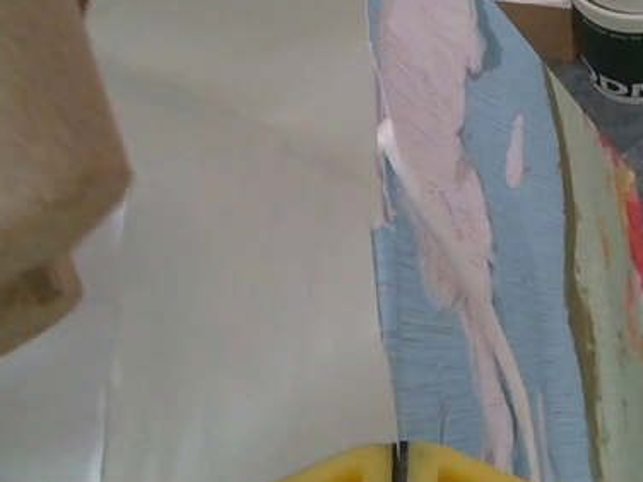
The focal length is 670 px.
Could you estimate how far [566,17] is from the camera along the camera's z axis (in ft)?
1.293

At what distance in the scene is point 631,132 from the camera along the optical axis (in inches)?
15.88

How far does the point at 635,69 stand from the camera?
36.3 centimetres

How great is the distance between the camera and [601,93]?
41.5 cm

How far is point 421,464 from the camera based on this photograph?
82 millimetres

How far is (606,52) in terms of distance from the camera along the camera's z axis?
1.174 feet
